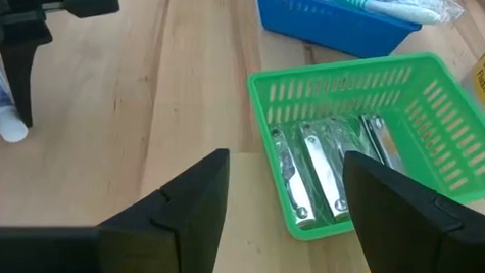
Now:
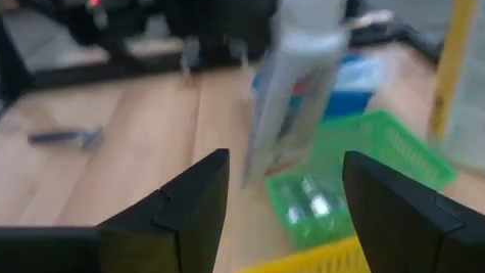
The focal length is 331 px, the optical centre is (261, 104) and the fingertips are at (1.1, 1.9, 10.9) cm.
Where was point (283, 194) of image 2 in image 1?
[278, 148]
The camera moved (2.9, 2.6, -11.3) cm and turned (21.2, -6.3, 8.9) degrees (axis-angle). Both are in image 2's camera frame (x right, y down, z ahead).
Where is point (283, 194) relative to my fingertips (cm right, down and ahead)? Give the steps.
Match in image 1: (278, 148)
Lens distortion: small
Corrected for the turn = (278, 148) rotated by (-21.2, 6.3, -8.9) degrees = (338, 280)
Parallax in y = 280 - 194 = 86 px
Pixels from centre = 280 - 104 = 176 px
Depth = (focal length * move down - pixels from centre * move ahead) / parallax = (331 * 2.6 - 176 * (-11.3)) / 86 = (860.6 - (-1988.8)) / 86 = 2849.4 / 86 = 33.1 cm
Right of the camera = (x - centre x) * depth / focal length = (283 - 261) * 33.1 / 331 = 2.2 cm
Down from the camera = (y - centre y) * depth / focal length = (194 - 104) * 33.1 / 331 = 9.0 cm
Offset = (right, down, depth) - fingertips = (2.2, 9.0, 33.1) - (1.1, 1.9, 10.9) = (1.1, 7.1, 22.2) cm
Between the fingers? no
